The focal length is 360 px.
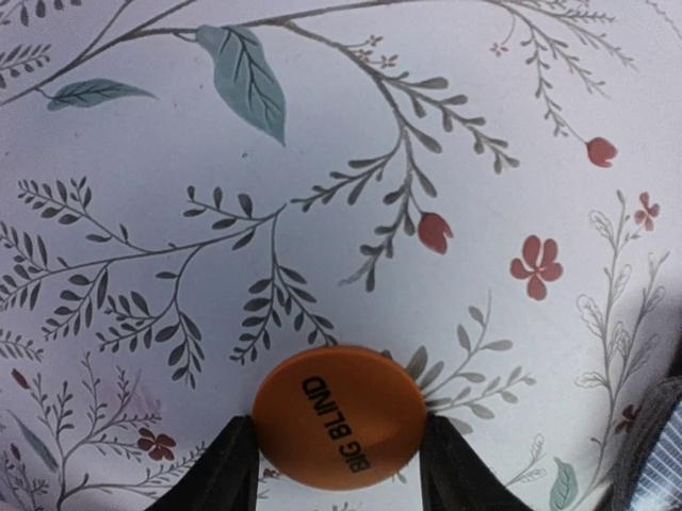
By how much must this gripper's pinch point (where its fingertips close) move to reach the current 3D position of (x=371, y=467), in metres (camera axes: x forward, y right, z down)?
(-0.002, 0.009, 0.011)

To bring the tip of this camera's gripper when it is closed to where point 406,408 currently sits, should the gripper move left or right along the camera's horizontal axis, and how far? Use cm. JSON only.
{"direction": "right", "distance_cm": 1.8}

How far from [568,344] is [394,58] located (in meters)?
0.093

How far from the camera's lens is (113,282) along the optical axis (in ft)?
0.294

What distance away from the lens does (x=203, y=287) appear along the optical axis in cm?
8.9

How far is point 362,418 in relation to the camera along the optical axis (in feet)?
0.293

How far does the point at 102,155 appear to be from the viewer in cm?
8.5

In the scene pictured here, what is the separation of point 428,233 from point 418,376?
0.125 ft

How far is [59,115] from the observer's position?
83mm

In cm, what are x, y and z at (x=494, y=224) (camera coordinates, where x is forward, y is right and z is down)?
(8.6, 4.0, -0.7)

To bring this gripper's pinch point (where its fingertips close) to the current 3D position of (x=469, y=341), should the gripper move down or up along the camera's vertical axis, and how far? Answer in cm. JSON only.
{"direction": "up", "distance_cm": 2.8}

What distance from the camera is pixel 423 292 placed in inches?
3.48

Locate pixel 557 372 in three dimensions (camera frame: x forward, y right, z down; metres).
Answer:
(0.091, 0.066, 0.036)

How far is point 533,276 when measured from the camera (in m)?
0.087

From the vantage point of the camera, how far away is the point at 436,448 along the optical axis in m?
0.075

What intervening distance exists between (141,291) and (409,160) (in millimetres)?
79

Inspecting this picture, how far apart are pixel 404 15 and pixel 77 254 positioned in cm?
11.3

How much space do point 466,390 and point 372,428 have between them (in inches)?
1.10

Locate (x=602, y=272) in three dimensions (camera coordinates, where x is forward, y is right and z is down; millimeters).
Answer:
(87, 77, 6)

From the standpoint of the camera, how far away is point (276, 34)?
0.263 feet

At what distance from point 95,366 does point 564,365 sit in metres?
0.145

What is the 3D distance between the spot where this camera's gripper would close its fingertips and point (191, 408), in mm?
44
